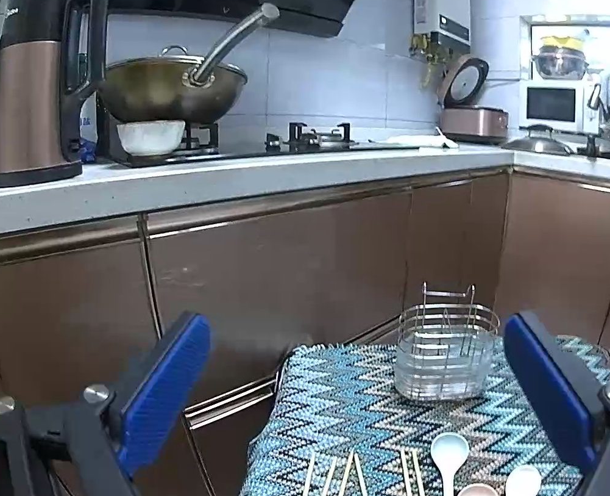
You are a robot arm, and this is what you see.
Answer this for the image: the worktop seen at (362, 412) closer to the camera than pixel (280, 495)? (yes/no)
no

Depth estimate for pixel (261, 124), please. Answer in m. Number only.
1.145

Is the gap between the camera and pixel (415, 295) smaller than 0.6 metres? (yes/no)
no

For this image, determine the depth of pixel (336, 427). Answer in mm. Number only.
487

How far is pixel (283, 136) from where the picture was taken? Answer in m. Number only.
1.210

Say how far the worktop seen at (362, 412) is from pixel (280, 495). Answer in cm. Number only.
18.8

